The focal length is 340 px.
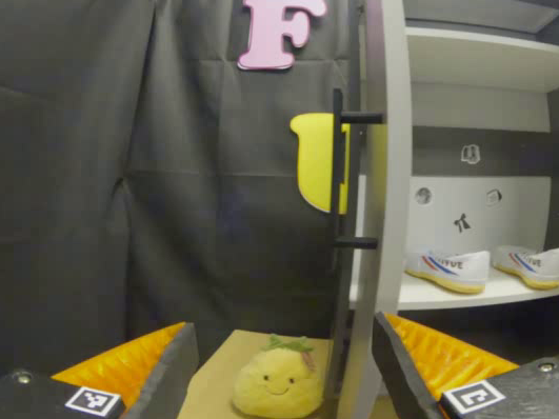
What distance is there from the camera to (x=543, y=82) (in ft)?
1.83

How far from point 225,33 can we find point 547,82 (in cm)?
103.5

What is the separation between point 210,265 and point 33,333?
2.057 feet

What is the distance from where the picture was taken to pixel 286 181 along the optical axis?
102.7 centimetres

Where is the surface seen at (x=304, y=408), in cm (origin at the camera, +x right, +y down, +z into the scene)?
(5.4, 51.9, 63.6)

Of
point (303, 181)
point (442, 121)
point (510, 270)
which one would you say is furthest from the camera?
point (303, 181)

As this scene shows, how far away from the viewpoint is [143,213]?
1064 millimetres

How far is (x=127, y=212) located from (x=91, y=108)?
40.3cm

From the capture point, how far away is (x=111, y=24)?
2.724 ft

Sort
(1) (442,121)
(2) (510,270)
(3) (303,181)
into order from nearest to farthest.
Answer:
(2) (510,270) → (1) (442,121) → (3) (303,181)

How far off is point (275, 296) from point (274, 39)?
99.6cm

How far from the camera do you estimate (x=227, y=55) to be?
1027mm

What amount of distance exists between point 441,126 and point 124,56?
1.00 m

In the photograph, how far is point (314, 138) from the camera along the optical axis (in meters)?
0.99

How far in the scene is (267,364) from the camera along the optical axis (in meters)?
0.68

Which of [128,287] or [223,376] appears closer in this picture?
[223,376]

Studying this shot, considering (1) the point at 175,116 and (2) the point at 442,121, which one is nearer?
(2) the point at 442,121

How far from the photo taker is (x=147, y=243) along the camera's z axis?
1.07 meters

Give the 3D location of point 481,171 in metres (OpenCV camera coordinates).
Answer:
(0.484, -0.085, 0.700)

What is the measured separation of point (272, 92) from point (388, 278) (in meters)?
0.95

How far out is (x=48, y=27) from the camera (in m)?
0.60

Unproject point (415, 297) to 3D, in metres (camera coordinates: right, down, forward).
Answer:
(0.223, 0.175, 0.518)
